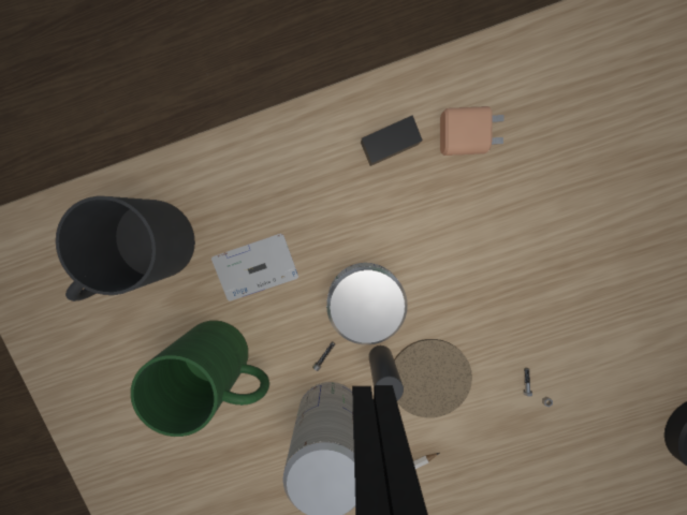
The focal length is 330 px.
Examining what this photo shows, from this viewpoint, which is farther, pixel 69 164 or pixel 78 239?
pixel 69 164

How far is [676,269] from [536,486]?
0.305 meters

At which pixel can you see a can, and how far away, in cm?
(366,304), 33.7 cm

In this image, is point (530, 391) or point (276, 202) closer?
point (276, 202)

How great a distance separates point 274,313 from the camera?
0.375 metres

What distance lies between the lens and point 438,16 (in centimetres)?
101.0

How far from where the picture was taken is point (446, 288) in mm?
370

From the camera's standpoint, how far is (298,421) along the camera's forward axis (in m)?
0.332

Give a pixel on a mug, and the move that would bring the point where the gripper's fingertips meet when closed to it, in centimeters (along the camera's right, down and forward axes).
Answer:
[185, 388], offset (-18.5, 7.3, 19.8)

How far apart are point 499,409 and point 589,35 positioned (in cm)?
41.8

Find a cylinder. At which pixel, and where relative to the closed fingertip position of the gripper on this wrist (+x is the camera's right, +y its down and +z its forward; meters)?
[384,369], offset (0.027, 0.041, 0.165)

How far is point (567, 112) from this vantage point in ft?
1.130

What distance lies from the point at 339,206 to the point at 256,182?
0.095 meters

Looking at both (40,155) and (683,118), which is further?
(40,155)

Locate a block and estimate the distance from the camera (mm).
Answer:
[391, 141], 326 mm

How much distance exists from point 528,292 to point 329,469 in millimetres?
280

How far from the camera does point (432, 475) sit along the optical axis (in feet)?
1.318

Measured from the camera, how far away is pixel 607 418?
0.391m

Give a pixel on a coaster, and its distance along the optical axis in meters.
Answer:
(433, 378), 0.380 meters

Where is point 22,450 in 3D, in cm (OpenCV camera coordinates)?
(-119.6, 71.7, 121.2)

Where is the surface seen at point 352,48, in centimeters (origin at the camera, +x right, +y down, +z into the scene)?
(2.9, -65.6, 102.3)

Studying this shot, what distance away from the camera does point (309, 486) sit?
0.281m

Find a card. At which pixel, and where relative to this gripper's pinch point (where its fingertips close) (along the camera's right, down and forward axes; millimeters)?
[254,267], offset (-114, -58, 212)
